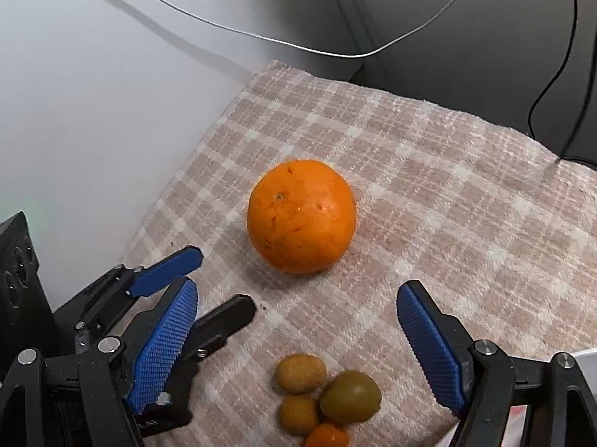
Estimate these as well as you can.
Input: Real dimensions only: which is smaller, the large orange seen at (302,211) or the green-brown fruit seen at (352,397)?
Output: green-brown fruit
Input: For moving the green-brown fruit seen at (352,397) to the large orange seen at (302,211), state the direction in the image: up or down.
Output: up
